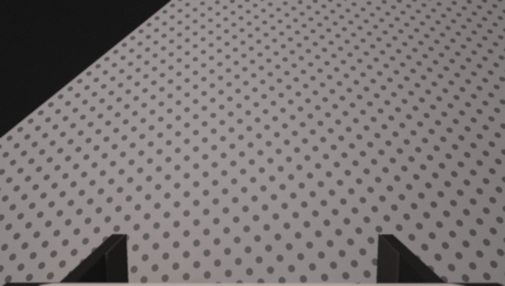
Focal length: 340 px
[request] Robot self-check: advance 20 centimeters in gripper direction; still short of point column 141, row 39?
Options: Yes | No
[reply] No
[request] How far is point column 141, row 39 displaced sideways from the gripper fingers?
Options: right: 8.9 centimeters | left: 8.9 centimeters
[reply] left: 8.9 centimeters
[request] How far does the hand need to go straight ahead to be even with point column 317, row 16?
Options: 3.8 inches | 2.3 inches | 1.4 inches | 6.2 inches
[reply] 6.2 inches
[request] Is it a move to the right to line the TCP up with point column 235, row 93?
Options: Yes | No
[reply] No
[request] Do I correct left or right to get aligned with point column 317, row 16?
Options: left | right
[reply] right
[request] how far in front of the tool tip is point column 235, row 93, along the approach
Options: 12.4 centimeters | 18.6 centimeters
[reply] 12.4 centimeters
